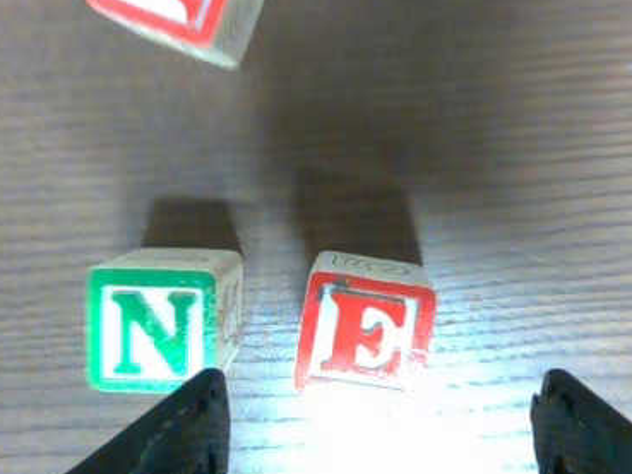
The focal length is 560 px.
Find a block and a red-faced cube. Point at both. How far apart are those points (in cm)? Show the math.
Block: pixel (165, 291), depth ≈ 12.7 cm
Red-faced cube: pixel (367, 322), depth ≈ 12.8 cm
Offset in the image plane ≈ 4.7 cm
Depth offset = 12.8 − 12.7 = 0.1 cm
Distance = √(offset in the image plane² + depth offset²) = √(4.7² + 0.1²) = 4.7 cm
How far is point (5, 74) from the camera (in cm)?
15.2
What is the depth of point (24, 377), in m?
0.158
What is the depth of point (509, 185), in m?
0.158
